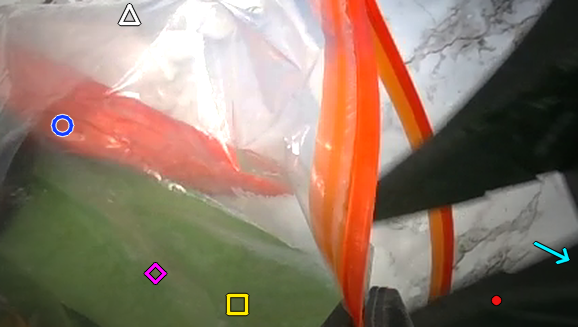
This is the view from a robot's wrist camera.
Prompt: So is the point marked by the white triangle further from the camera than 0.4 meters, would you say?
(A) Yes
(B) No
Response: B

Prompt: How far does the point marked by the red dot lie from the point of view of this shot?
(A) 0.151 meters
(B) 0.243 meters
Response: A

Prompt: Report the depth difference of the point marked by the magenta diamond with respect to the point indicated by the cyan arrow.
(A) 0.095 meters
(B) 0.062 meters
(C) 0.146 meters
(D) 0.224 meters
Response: A

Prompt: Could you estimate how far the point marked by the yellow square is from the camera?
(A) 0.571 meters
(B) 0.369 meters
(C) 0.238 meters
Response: C

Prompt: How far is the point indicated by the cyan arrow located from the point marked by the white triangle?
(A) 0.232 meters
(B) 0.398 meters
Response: A

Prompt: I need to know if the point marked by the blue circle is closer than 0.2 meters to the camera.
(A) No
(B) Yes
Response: A

